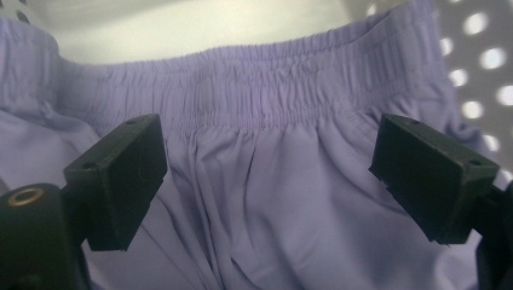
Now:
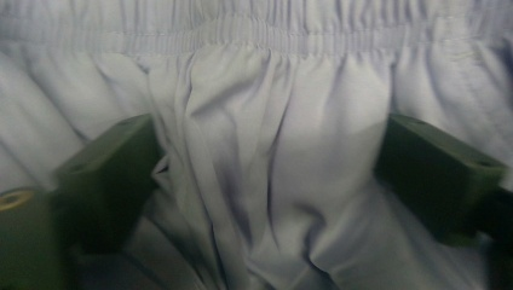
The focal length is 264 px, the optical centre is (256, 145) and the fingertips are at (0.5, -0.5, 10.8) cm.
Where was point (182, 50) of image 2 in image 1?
[188, 128]
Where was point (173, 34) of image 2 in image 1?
[182, 120]
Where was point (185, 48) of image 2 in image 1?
[191, 127]
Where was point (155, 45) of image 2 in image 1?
[171, 125]
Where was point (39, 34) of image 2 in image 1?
[105, 121]
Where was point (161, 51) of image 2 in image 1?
[174, 128]
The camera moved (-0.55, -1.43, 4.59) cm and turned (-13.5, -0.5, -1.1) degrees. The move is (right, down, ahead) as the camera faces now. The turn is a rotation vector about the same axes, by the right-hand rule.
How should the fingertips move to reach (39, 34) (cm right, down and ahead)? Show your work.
Match in image 1: (105, 121)
Lens distortion: small
Without the rotation = (105, 121) rotated by (13.5, 0.5, 1.1) degrees = (101, 53)
Parallax in x = 101 − 39 = 62 px
Pixels from centre = 101 − 256 = -155 px
Depth = (focal length × move right − pixels from centre × move ahead) ÷ parallax = (264 × (-0.55) − (-155) × 4.59) ÷ 62 = (-145.2 − (-711.45)) ÷ 62 = 566.25 ÷ 62 = 9.1 cm
Right of the camera = (x − centre x) × depth ÷ focal length = (39 − 256) × 9.1 ÷ 264 = -7.5 cm
Down from the camera = (y − centre y) × depth ÷ focal length = (34 − 145) × 9.1 ÷ 264 = -3.8 cm
Offset = (right, down, depth) − fingertips = (-7.5, -3.8, 9.1) − (0.5, -0.5, 10.8) = (-8.0, -3.3, -1.7) cm
Between the fingers? no
